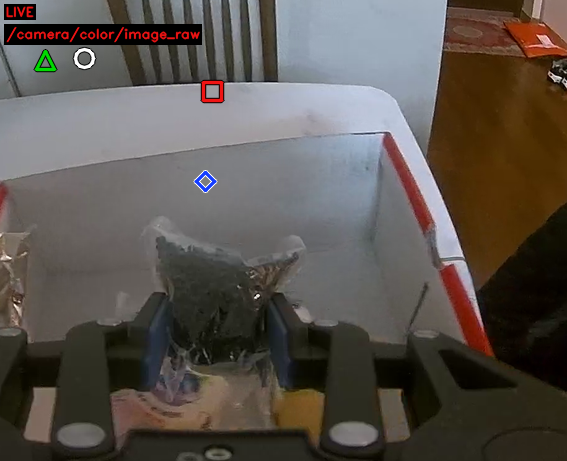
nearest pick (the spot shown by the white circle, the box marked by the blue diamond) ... the box marked by the blue diamond
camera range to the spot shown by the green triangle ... 1187 mm
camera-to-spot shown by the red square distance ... 550 mm
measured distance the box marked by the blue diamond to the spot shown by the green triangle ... 1190 mm
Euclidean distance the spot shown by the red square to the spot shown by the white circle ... 874 mm
